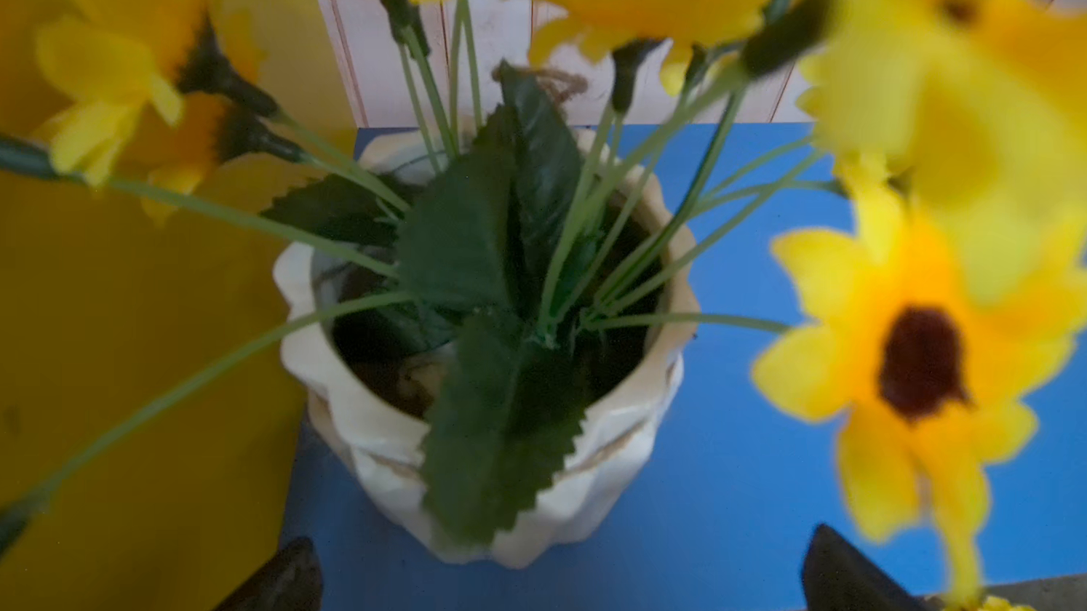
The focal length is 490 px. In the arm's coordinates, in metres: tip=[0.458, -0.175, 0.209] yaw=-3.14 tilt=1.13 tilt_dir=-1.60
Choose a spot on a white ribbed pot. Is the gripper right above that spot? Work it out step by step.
White ribbed pot: pixel (367, 432)
Where the gripper would land: (550, 588)
Error right in the image ~ -0.034 m
Error up in the image ~ 0.011 m
Image right, in the arm's axes = (cos(yaw), sin(yaw)) = (cos(-3.14), sin(-3.14)) = (-1.000, -0.002)
Image up, in the arm's axes = (-sin(yaw), cos(yaw)) = (0.002, -1.000)
Move = error right * image right + error up * image up = -0.034 * (-1.000, -0.002) + 0.011 * (0.002, -1.000) = (0.034, -0.011) m
Target = tip + move = (0.458, -0.175) + (0.034, -0.011) = (0.492, -0.186) m
Length of the move = sqrt(0.034**2 + (-0.011)**2) = 0.036 m
Lined up (within 0.02 m)? 0.036 >= 0.02, so no
